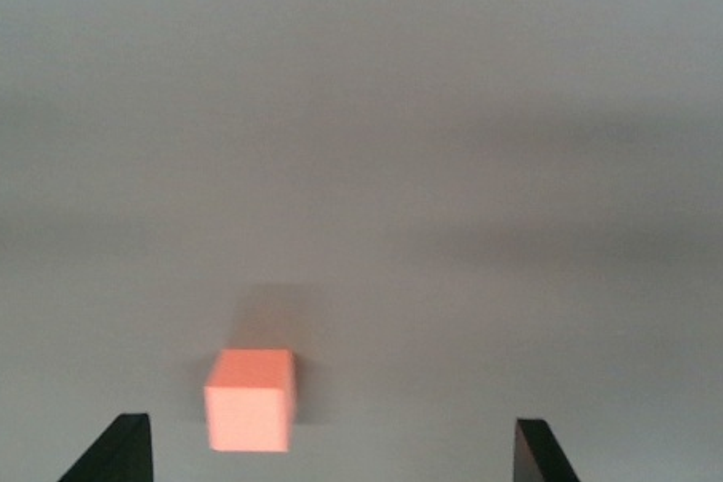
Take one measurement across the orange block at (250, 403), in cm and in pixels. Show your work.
Real size ≈ 8.7 cm
Edge pixels: (250, 348), (250, 452)
Size in the image = 452 − 348 = 104 px
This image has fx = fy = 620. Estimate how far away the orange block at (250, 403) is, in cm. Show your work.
Distance = focal length × real size / size in the image = 620 × 8.7 / 104 = 51.9 cm
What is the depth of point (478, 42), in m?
0.465
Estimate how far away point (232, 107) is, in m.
0.480
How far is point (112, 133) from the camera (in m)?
0.487
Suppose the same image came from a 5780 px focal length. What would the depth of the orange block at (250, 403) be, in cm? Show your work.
Distance = focal length × real size / size in the image = 5780 × 8.7 / 104 = 483.5 cm
